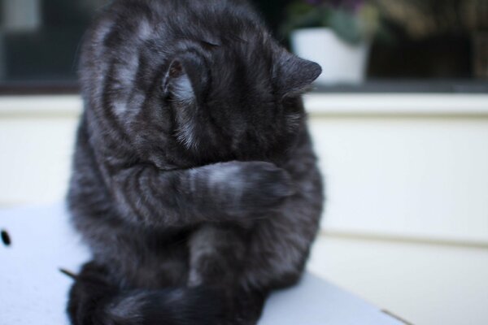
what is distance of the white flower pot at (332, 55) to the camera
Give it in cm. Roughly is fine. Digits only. 131
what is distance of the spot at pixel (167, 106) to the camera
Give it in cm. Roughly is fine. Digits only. 68
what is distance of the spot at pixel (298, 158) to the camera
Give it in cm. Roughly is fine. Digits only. 83
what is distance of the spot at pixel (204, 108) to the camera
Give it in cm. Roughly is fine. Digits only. 65
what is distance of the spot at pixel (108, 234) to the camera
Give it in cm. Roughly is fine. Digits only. 80
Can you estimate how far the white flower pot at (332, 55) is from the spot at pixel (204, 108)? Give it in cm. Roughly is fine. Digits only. 70
